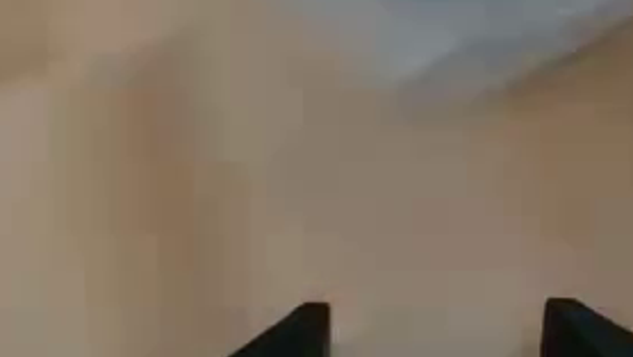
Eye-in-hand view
Input: camera to point (483, 114) distance pls
Output: 13 cm.
Input: For the log: distance between point (395, 271) and point (454, 312)?
Output: 1 cm.
Input: What is the true 3D distance from point (483, 114) to point (329, 262)?
Output: 4 cm.
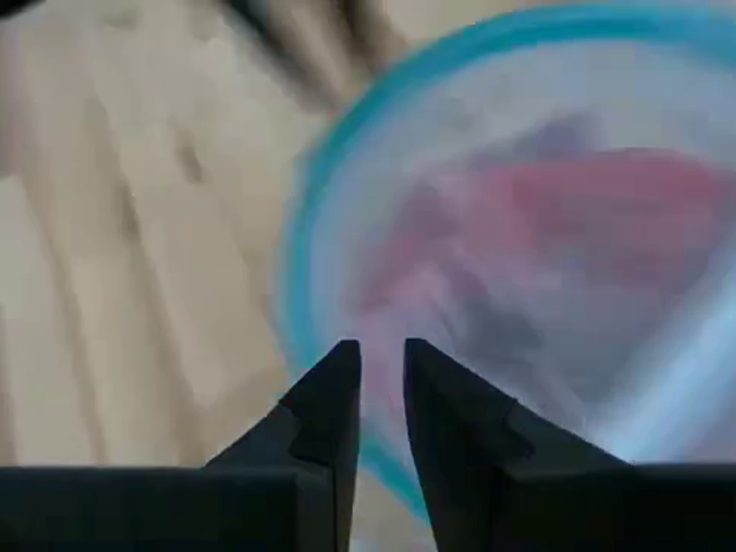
Input: camera to point (85, 131) distance pls
Output: 30 cm.
Input: For the log: distance between point (36, 322) and point (117, 404)?
Output: 7 cm.
Input: What is the true 3D distance from point (239, 121) to point (269, 285)?
Output: 11 cm.
